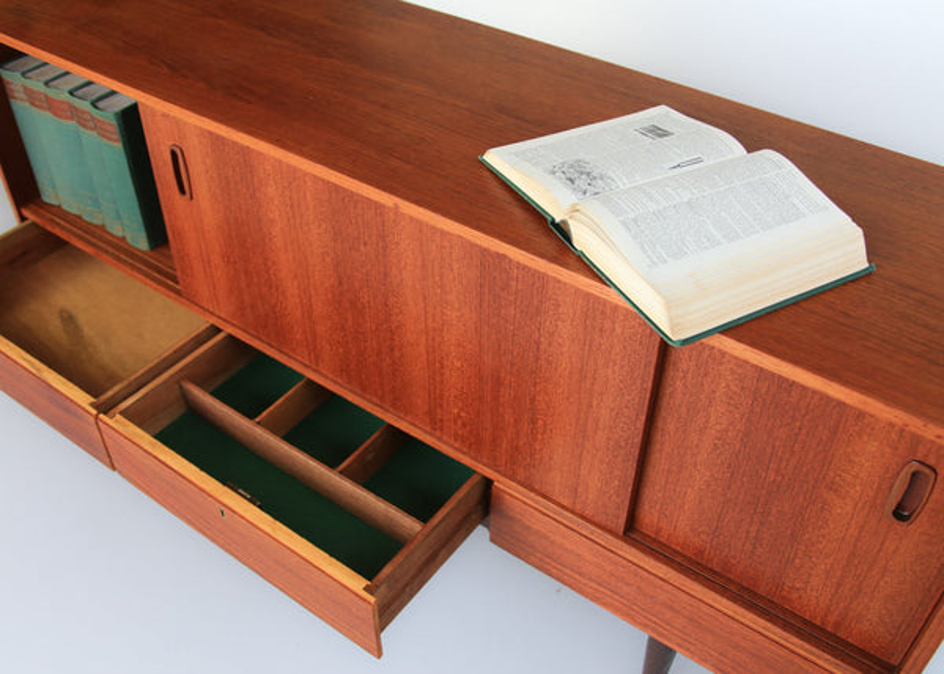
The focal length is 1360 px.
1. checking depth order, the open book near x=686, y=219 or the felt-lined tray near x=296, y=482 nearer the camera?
open book
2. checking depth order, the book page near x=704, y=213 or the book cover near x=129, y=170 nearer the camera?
book page
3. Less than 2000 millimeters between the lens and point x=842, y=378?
Yes
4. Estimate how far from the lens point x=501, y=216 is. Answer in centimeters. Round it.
129
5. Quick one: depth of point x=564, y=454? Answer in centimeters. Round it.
136
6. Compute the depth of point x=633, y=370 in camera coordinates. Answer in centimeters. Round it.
125
